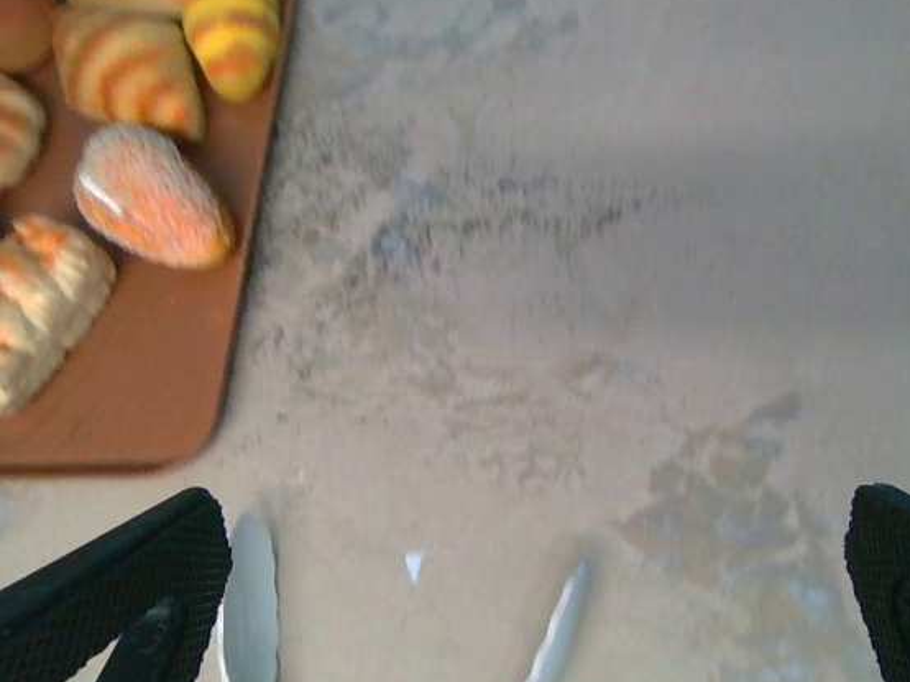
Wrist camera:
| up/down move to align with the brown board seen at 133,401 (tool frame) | 14 centimeters down |
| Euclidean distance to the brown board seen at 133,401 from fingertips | 34 centimeters |
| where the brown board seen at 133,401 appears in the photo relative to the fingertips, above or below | above |
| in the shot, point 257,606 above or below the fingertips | below |
